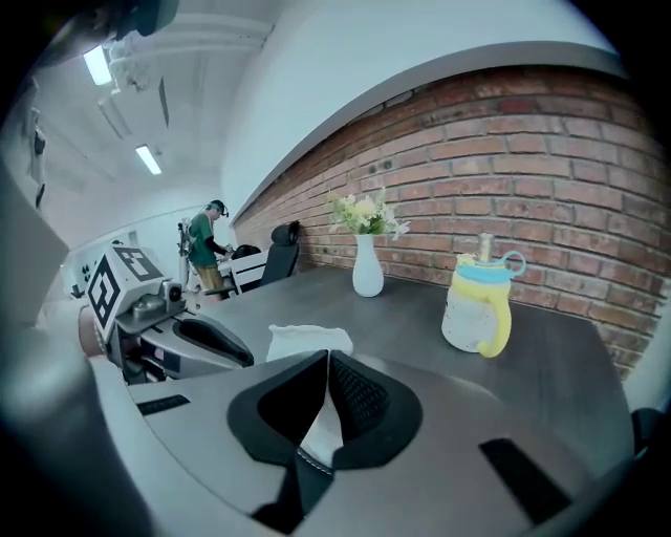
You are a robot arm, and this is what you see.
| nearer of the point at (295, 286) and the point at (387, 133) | point at (387, 133) |
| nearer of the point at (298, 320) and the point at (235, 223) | point at (298, 320) |
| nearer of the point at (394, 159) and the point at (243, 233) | point at (394, 159) |
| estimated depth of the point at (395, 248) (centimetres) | 59.5 |
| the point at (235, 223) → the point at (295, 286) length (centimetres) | 332.9 |
